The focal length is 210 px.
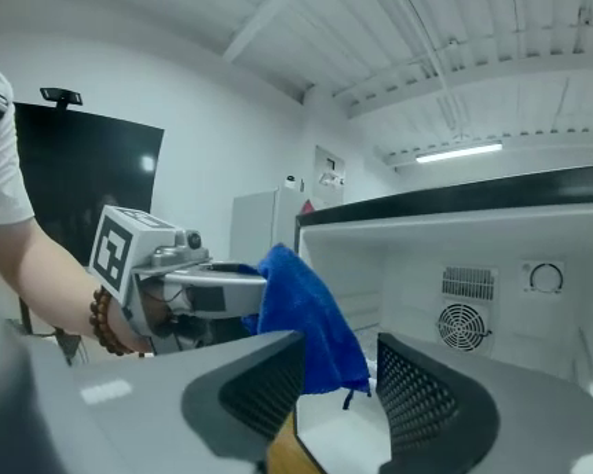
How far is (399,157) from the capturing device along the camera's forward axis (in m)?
3.149

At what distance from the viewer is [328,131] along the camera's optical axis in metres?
2.105

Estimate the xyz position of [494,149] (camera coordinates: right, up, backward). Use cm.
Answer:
(233.9, 109.1, -168.8)

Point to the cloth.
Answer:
[306, 311]

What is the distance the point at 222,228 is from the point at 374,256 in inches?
54.56

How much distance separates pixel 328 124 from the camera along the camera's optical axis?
2105mm

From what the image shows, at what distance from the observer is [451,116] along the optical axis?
1911 mm

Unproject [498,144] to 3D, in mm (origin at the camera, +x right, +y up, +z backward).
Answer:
(2323, 1113, -1605)

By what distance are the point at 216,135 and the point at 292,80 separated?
1109 mm

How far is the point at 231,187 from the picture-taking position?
5.308 feet

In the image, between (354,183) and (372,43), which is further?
(354,183)

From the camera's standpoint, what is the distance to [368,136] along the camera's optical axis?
8.898 feet

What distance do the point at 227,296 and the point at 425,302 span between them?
34.6 centimetres

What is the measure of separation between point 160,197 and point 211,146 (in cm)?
52.8

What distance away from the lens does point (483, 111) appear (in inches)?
63.62

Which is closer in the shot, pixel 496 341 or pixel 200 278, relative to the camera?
pixel 200 278

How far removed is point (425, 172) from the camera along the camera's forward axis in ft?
10.433

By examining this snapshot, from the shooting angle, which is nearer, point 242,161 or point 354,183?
point 242,161
